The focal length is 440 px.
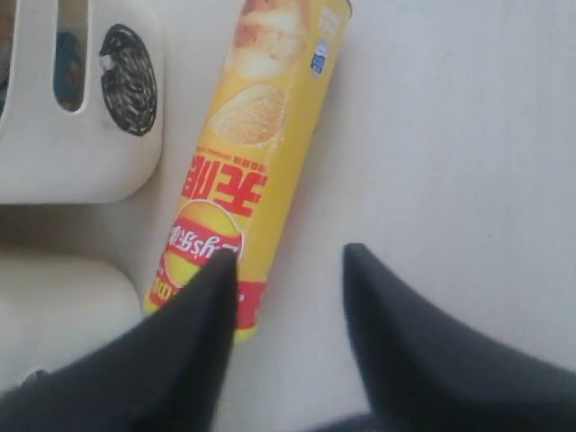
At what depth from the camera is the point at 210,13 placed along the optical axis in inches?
13.24

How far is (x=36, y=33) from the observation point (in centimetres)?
22.2

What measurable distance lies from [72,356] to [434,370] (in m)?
0.068

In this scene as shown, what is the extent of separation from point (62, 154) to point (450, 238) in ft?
0.750

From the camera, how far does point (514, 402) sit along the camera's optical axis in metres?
0.061

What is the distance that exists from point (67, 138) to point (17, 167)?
1.21 inches

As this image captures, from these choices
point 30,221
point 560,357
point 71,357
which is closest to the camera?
point 71,357

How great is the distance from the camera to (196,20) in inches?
13.35

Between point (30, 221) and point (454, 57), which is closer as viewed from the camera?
point (454, 57)

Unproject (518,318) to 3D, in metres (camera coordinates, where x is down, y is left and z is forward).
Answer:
(0.069, -0.130, 0.251)

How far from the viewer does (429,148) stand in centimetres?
27.5

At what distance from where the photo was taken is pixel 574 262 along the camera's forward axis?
24.6cm

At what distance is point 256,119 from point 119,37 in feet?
0.380

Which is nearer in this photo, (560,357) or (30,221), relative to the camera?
(560,357)

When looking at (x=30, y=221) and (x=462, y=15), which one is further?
(x=30, y=221)

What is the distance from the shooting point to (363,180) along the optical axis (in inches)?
11.28

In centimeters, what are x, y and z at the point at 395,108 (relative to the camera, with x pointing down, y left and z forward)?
(-5.6, -7.0, 28.5)

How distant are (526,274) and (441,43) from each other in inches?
5.79

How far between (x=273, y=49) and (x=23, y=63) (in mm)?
125

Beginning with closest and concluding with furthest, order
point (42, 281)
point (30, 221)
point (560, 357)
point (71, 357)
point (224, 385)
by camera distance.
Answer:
1. point (71, 357)
2. point (560, 357)
3. point (42, 281)
4. point (224, 385)
5. point (30, 221)

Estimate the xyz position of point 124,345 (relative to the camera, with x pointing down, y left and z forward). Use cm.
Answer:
(2.7, 2.9, 8.1)

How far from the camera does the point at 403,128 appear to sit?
0.925ft

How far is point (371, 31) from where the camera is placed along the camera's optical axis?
29.4 cm
